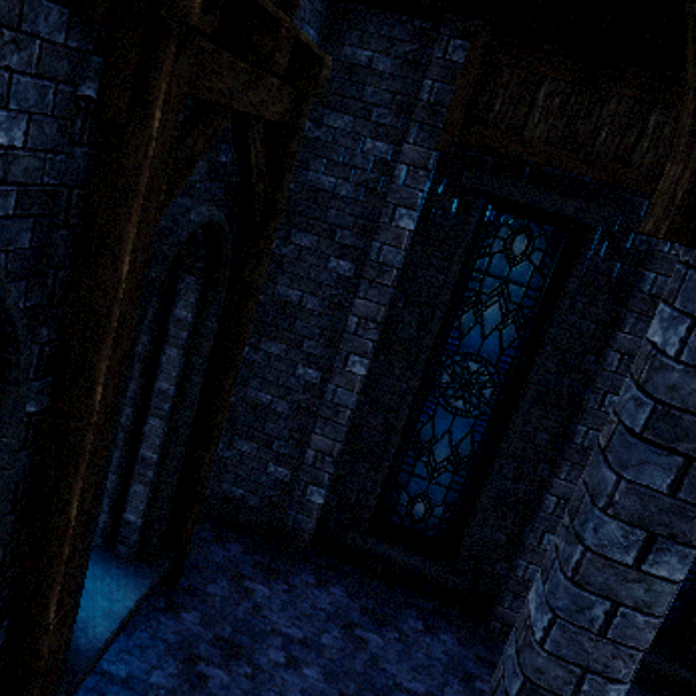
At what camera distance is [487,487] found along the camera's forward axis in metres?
8.60

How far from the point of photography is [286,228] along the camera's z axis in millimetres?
8090

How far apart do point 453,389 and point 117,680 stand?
514 cm

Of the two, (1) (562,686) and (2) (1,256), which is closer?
(2) (1,256)

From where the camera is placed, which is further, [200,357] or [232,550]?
[232,550]

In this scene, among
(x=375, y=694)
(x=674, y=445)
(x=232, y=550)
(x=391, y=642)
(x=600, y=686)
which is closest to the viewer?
(x=674, y=445)

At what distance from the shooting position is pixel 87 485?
13.8 ft

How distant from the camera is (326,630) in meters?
8.01

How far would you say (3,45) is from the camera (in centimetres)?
268

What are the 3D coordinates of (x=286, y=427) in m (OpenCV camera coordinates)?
(-0.87, 1.06, 8.78)

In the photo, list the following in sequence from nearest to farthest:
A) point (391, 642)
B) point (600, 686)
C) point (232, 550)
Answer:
point (600, 686)
point (391, 642)
point (232, 550)

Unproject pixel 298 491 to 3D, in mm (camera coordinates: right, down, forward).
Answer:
(-714, 1949, 8914)

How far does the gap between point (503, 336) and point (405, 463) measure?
221cm

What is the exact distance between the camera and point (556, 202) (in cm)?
755

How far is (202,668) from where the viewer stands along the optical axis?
686 centimetres

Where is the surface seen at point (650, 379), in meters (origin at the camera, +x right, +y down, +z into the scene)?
(1.40, 0.14, 3.19)

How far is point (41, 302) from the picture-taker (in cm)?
366

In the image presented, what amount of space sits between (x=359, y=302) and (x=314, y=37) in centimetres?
316

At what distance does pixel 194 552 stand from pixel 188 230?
5248mm

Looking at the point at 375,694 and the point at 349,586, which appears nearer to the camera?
the point at 375,694

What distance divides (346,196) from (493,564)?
5.23 meters

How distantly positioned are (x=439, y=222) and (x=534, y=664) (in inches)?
215

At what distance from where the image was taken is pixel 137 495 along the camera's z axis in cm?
673
